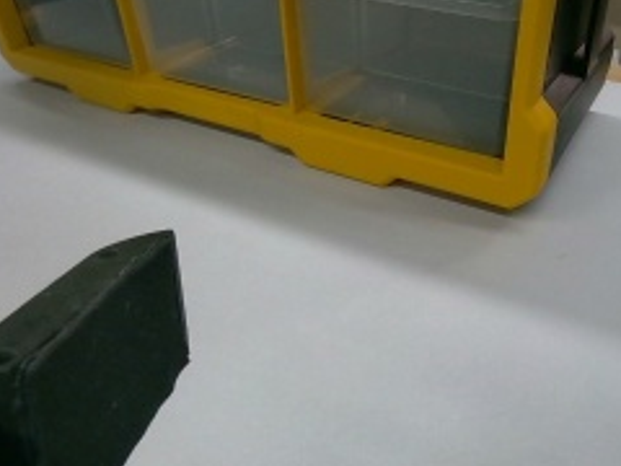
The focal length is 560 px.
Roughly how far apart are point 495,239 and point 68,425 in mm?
201

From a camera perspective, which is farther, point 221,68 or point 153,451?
point 221,68

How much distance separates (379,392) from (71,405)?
12.5 cm

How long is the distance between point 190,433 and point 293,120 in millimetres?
171

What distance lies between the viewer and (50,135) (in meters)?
0.362

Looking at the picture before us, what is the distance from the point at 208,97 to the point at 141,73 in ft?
0.190

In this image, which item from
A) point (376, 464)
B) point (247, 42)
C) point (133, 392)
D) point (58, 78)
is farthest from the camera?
point (58, 78)

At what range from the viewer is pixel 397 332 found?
0.658ft

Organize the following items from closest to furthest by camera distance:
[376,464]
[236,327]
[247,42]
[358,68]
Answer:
1. [376,464]
2. [236,327]
3. [358,68]
4. [247,42]

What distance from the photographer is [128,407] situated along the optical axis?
0.082 metres

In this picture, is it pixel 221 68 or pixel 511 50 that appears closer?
pixel 511 50

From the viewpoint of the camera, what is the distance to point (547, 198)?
26.0cm

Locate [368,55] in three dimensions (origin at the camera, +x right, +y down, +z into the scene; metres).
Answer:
(0.028, -0.085, 0.265)

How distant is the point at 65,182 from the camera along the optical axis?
12.32 inches

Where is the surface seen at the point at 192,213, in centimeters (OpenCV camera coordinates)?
(-5.4, -1.0, 27.7)

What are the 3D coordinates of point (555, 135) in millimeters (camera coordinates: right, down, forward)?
(109, -43, 236)

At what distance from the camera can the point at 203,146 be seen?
0.334 metres

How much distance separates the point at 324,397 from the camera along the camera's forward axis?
0.597 ft

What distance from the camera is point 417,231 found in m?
0.248

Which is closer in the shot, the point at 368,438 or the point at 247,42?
the point at 368,438

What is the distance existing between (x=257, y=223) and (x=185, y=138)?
10.6cm

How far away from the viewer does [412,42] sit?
0.247 meters

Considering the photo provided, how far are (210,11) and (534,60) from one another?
18.3cm
